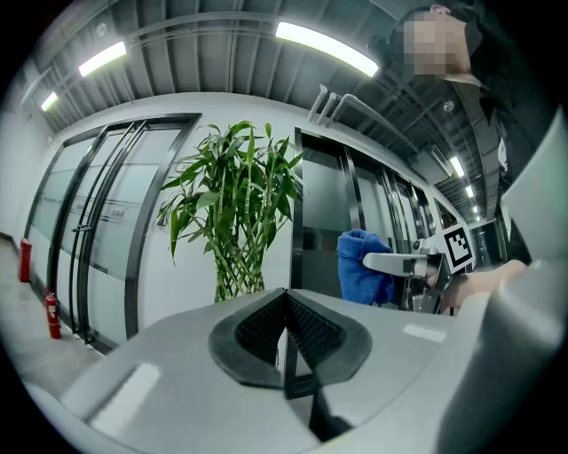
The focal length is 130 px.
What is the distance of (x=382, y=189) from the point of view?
170.9 cm

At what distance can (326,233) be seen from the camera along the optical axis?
47.56 inches

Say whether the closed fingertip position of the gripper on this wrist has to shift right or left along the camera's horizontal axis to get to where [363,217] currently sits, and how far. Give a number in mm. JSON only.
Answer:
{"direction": "right", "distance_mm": 831}

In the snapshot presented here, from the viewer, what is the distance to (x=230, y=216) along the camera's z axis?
1.502 feet

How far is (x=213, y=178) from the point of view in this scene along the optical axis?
45.5 centimetres

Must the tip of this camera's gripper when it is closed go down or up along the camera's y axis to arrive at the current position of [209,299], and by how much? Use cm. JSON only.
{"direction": "down", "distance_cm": 44.9}

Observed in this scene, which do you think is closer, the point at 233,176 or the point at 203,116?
the point at 233,176

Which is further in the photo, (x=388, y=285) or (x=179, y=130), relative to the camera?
(x=179, y=130)

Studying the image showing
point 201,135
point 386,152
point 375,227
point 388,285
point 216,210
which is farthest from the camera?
point 386,152

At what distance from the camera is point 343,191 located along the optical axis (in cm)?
144.7

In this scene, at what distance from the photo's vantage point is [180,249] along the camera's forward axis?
79.6cm

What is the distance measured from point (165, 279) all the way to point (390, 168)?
316.3cm

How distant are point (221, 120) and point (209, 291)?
1723 mm

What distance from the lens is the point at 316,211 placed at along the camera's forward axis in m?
1.26

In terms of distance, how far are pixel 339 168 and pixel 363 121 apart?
4.052ft

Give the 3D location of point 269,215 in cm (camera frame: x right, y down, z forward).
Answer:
(-5.7, -4.0, 55.3)

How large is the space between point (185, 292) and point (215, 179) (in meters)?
0.79

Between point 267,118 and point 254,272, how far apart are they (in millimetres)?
1763

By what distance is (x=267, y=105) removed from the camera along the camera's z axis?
1.50 metres

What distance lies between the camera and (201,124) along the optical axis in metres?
1.14

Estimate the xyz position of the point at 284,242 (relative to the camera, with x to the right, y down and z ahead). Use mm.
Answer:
(10, 138, 1008)

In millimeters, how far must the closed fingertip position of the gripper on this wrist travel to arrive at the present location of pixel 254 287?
456

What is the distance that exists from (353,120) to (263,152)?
226.4 centimetres

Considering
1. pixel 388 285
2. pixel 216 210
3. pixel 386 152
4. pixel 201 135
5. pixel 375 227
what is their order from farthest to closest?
pixel 386 152
pixel 375 227
pixel 201 135
pixel 216 210
pixel 388 285

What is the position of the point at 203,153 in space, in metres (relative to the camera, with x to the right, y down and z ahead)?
(-0.369, -0.330, 0.526)

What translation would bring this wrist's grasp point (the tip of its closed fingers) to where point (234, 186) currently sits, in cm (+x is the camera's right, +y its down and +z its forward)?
(-19.9, -20.3, 38.9)

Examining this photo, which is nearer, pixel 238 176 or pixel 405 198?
pixel 238 176
